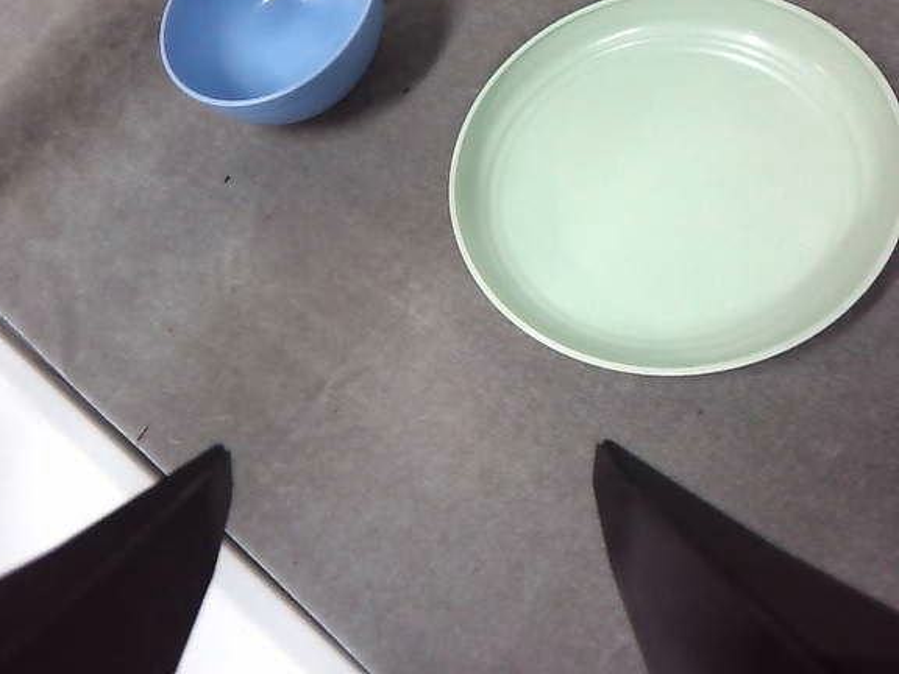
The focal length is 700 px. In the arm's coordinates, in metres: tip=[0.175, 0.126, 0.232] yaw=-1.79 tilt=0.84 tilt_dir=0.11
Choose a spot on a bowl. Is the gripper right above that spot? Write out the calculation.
Bowl: at (283, 35)
Going straight down, the gripper lands at: (573, 554)
Offset right in the picture ≈ -0.156 m
Offset up in the picture ≈ 0.318 m
Picture right, in the arm's axes = (cos(yaw), sin(yaw)) = (cos(-1.79), sin(-1.79)) = (-0.217, -0.976)
Picture up, in the arm's axes = (-sin(yaw), cos(yaw)) = (0.976, -0.217)
Move = offset right × picture right + offset up × picture up = -0.156 × (-0.217, -0.976) + 0.318 × (0.976, -0.217) = (0.344, 0.083) m
Goal = tip + move = (0.175, 0.126) + (0.344, 0.083) = (0.519, 0.209) m
Distance to move = √(0.344² + 0.083²) = 0.354 m
Lined up (within 0.02 m)? 0.354 ≥ 0.02, so no
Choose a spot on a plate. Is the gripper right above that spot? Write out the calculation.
Plate: at (673, 173)
Going straight down, the gripper lands at: (573, 554)
Offset right in the picture ≈ 0.064 m
Offset up in the picture ≈ 0.176 m
Picture right, in the arm's axes = (cos(yaw), sin(yaw)) = (cos(-1.79), sin(-1.79)) = (-0.217, -0.976)
Picture up, in the arm's axes = (-sin(yaw), cos(yaw)) = (0.976, -0.217)
Move = offset right × picture right + offset up × picture up = 0.064 × (-0.217, -0.976) + 0.176 × (0.976, -0.217) = (0.158, -0.101) m
Goal = tip + move = (0.175, 0.126) + (0.158, -0.101) = (0.333, 0.025) m
Distance to move = √(0.158² + (-0.101)²) = 0.188 m
Lined up (within 0.02 m)? 0.188 ≥ 0.02, so no
